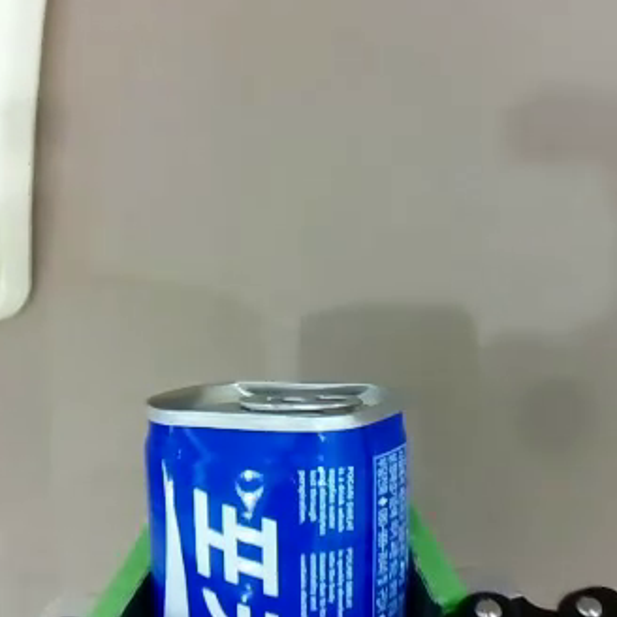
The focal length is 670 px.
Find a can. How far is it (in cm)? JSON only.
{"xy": [273, 476], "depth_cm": 10.0}
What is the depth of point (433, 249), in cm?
17.9
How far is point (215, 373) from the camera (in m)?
0.210
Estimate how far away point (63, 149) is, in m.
0.222
